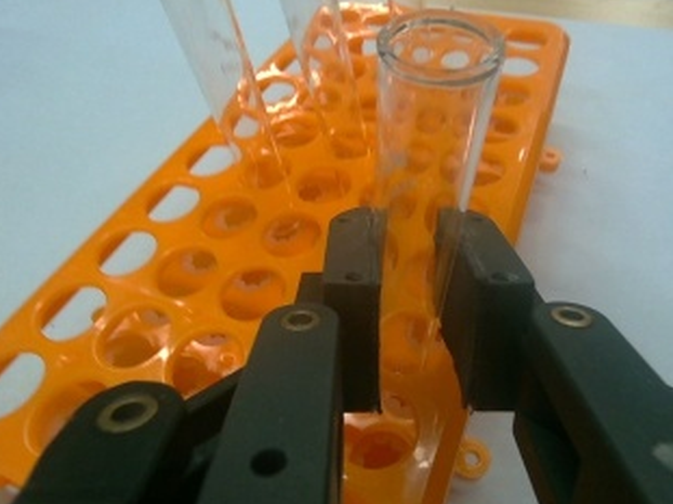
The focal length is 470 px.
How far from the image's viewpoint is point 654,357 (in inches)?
6.05

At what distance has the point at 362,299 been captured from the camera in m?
0.078

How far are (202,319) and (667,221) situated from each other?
19.1cm

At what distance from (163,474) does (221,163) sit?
133mm

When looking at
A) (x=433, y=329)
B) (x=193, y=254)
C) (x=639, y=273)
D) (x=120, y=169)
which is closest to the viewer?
(x=433, y=329)

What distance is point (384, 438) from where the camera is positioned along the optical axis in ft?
0.297

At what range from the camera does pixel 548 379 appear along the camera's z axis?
6.5 centimetres

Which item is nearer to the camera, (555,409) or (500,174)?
(555,409)

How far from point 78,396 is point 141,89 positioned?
23.9 cm

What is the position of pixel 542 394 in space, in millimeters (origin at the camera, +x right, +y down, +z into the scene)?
(32, 22, 70)

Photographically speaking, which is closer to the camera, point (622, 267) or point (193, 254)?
point (193, 254)

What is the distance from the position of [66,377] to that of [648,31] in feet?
1.175

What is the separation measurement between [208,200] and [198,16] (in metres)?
0.061

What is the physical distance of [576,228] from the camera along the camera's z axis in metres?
0.194

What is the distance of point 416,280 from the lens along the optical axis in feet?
0.266

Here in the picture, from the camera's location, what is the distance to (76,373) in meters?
0.122

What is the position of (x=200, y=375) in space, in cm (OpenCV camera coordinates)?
(-3.3, 3.0, 11.8)

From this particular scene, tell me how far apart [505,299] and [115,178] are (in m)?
0.229

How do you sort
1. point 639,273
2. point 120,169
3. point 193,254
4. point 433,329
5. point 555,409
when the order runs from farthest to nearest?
1. point 120,169
2. point 639,273
3. point 193,254
4. point 433,329
5. point 555,409

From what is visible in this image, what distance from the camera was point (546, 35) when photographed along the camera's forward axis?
0.656 feet

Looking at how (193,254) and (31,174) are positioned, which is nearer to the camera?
(193,254)

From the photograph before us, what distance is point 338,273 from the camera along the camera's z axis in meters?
0.081

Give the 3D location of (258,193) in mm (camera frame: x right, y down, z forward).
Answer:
(-25, -19, 156)
